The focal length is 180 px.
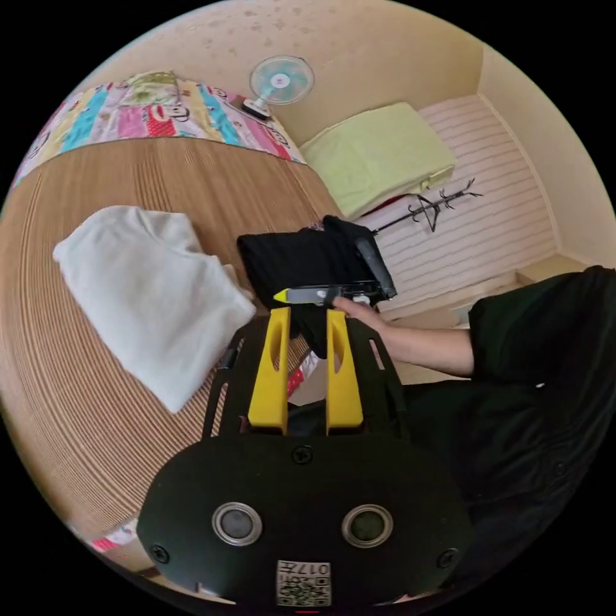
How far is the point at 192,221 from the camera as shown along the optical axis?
366mm

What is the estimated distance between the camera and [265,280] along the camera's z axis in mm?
459

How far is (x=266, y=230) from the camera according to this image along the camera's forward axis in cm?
56.1
